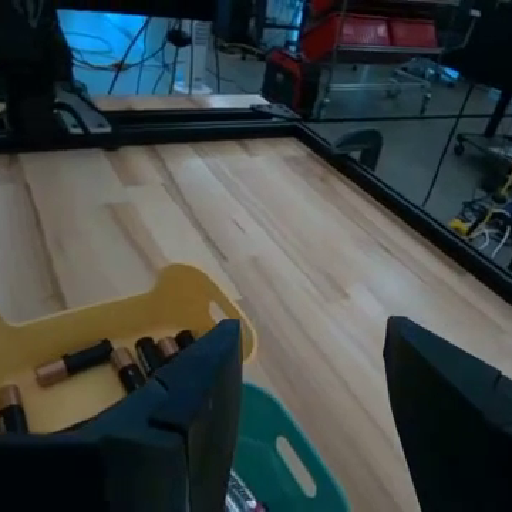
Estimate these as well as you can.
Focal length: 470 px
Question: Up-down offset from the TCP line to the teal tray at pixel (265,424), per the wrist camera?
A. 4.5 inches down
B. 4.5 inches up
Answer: A

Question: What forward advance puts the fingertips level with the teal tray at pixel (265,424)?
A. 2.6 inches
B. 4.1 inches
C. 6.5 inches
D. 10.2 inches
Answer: B

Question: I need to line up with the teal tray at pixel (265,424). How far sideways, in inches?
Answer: 0.3 inches left

